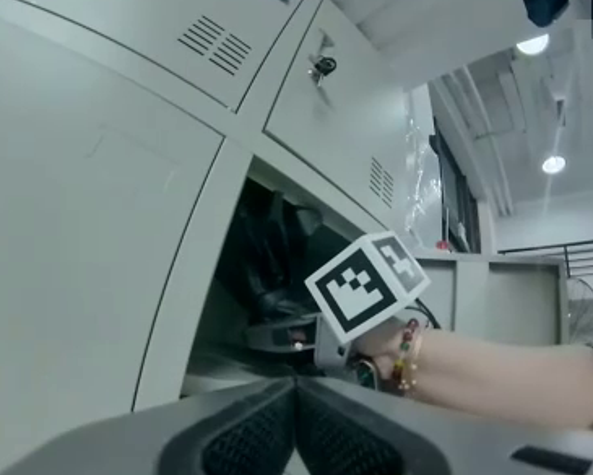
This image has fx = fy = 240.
lens-to-point at x=119, y=179 distance: 14.3 centimetres
the point at x=277, y=220 depth (from camera): 25.3 centimetres
the point at x=85, y=283 depth (from camera): 12.0 centimetres
relative depth the point at x=497, y=142 wrt the point at x=176, y=179: 370.5 centimetres
greater camera distance (the point at x=257, y=275, the point at x=315, y=433): The point at x=257, y=275
